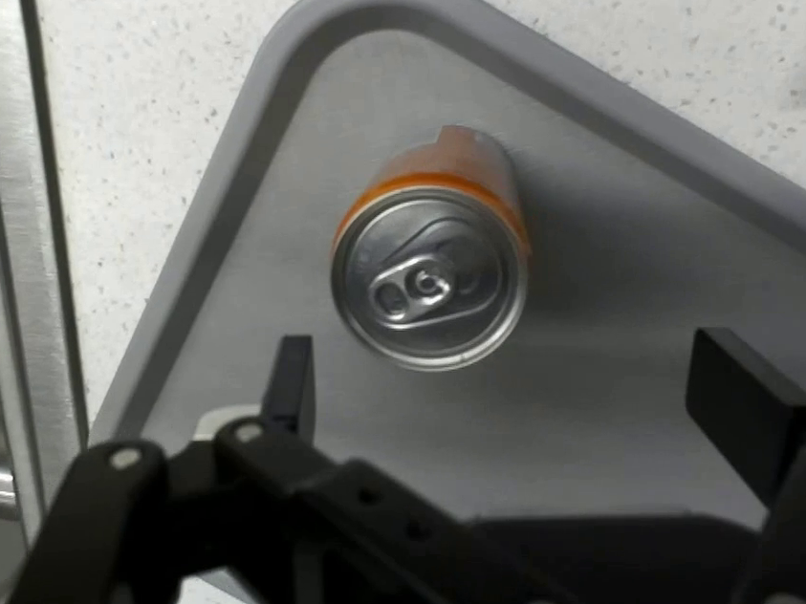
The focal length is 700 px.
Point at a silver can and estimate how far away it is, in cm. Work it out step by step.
Location: (429, 272)
Endpoints: (332, 275), (525, 230)
Span in pixels = sqrt((525 - 332)^2 + (275 - 230)^2) = 198 px
Real span: about 5.1 cm
Distance = focal length * real span / span in pixels = 700 * 5.1 / 198 = 18.0 cm
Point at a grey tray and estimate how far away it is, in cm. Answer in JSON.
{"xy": [681, 242], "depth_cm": 26.5}
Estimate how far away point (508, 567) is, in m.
0.077
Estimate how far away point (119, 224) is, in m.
0.303
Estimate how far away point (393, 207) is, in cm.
17.9
